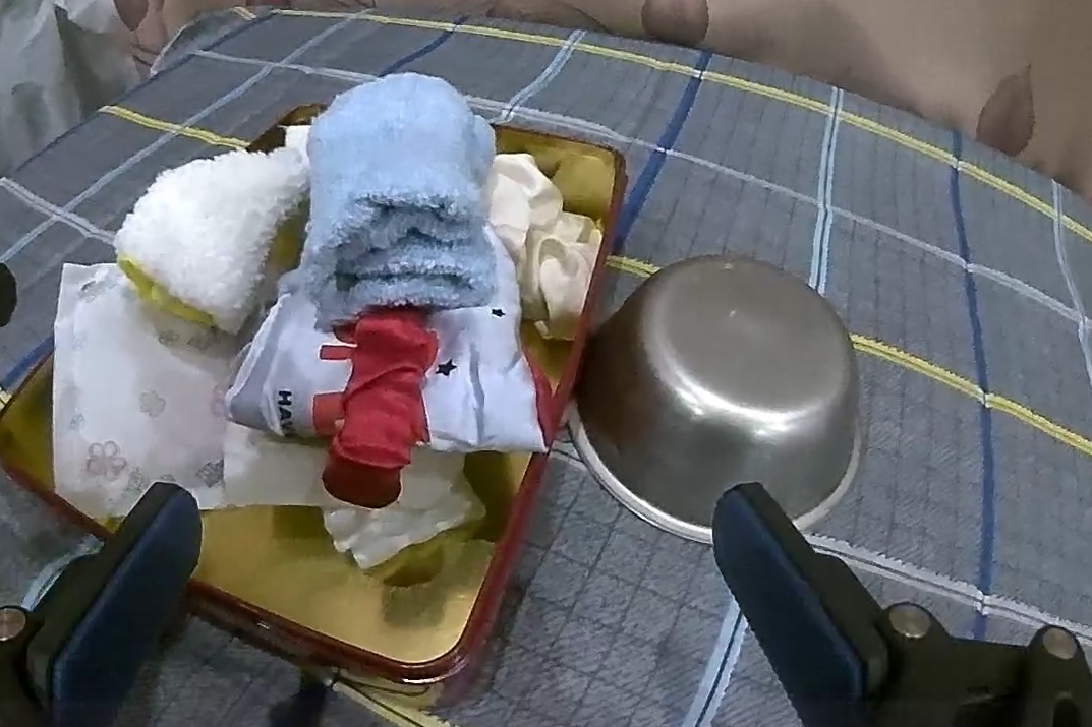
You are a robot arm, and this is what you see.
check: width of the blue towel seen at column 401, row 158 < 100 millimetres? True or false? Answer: True
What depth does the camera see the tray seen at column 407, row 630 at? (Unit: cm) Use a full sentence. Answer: The camera is separated from the tray seen at column 407, row 630 by 17.4 centimetres.
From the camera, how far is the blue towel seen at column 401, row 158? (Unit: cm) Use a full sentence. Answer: Along the camera's viewing axis, the blue towel seen at column 401, row 158 is 16.9 centimetres out.
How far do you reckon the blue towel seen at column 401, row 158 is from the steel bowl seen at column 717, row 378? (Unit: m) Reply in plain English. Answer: Straight-line distance, the blue towel seen at column 401, row 158 to the steel bowl seen at column 717, row 378: 0.121 metres.
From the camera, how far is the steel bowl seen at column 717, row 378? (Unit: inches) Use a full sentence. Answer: Measured from the camera, the steel bowl seen at column 717, row 378 is 7.5 inches away.
